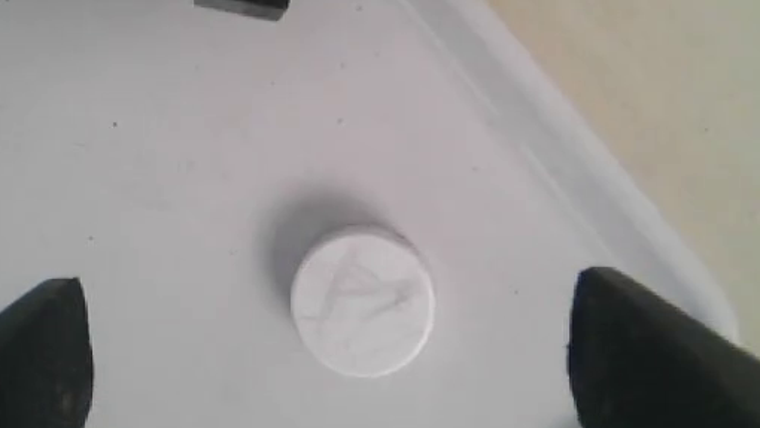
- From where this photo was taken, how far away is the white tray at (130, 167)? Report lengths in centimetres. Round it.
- 22 cm
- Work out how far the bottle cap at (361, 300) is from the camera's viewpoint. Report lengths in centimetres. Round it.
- 20 cm
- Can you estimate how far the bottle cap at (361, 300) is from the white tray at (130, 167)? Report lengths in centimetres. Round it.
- 8 cm
